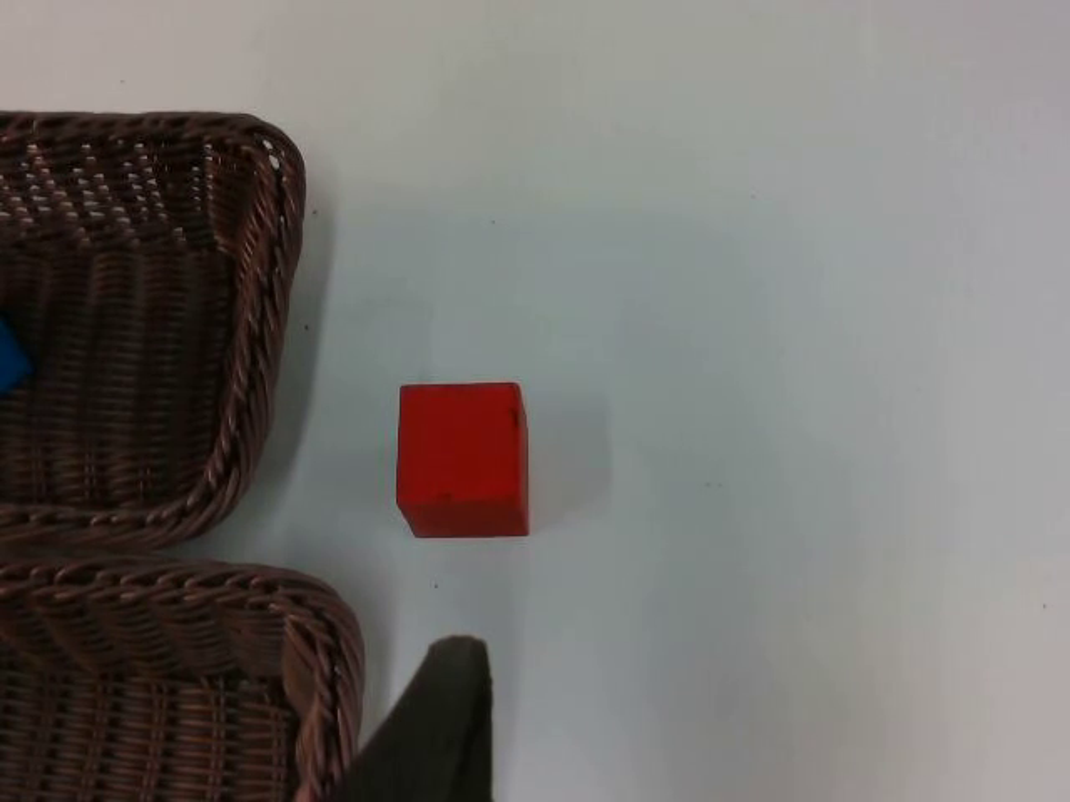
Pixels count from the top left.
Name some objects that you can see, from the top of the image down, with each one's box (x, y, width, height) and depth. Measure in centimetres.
brown wicker basket: [0, 114, 304, 436]; 47.8 cm
red cube: [396, 383, 132, 155]; 38.9 cm
brown wicker basket: [0, 555, 363, 247]; 40.0 cm

